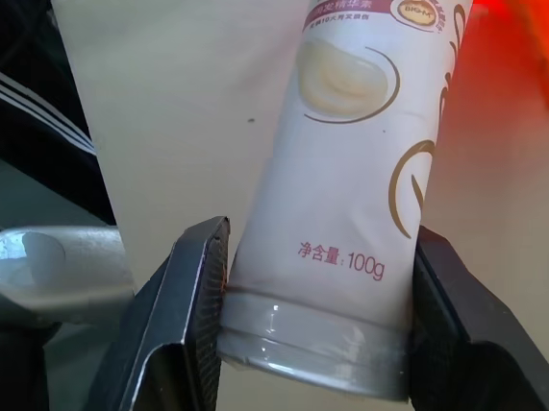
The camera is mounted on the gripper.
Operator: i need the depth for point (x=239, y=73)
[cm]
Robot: About 19.2 cm
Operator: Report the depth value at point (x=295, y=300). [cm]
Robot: About 7.1 cm
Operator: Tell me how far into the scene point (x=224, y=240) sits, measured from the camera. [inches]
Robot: About 3.6 in
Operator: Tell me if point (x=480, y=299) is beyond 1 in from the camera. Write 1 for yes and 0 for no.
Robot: 1
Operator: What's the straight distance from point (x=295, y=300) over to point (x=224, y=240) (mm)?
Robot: About 28 mm
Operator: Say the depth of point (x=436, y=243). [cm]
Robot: About 8.0 cm
